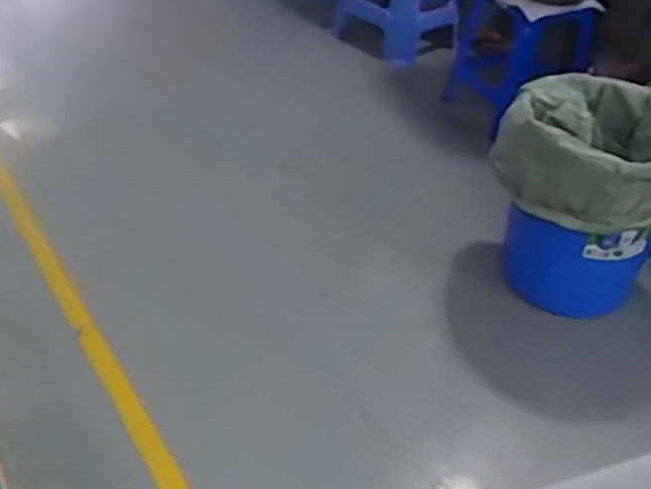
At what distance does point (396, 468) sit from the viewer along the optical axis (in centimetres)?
141.9

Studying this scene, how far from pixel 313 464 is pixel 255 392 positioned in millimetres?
164

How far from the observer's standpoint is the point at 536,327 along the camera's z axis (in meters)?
1.69

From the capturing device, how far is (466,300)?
1.70 metres

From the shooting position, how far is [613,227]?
152.4 centimetres

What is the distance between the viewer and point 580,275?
180.7 cm

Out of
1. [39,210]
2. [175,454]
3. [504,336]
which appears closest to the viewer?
[175,454]

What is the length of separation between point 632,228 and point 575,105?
11.73 inches

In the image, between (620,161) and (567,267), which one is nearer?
(620,161)

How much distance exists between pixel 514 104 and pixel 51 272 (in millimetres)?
1035

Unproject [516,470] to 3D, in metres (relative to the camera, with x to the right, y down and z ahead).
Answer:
(0.352, 0.416, 1.445)

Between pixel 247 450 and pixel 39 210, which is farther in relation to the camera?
pixel 39 210

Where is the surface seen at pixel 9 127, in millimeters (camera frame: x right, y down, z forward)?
(-822, -303, 2077)

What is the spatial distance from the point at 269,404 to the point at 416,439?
28.2 centimetres

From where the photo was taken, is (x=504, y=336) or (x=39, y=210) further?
(x=39, y=210)

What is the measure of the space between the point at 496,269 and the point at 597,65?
935mm

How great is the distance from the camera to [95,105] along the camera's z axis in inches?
85.15

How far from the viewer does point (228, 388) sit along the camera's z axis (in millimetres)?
1417

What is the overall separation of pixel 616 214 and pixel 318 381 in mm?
655

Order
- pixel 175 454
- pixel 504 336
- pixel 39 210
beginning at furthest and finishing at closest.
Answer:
pixel 39 210, pixel 504 336, pixel 175 454

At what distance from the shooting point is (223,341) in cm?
145.0

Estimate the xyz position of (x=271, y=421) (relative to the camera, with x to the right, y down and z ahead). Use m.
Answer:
(-0.096, 0.316, 1.411)

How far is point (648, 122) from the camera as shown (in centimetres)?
166.8
